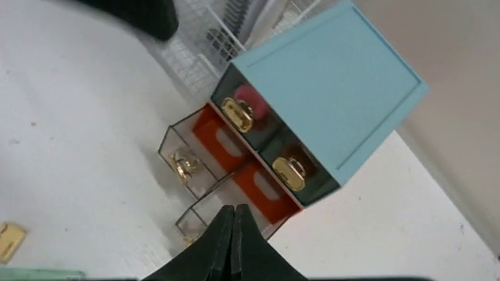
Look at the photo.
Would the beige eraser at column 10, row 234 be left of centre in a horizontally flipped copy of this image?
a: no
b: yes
a
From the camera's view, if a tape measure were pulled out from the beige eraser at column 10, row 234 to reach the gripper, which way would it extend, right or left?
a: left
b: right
b
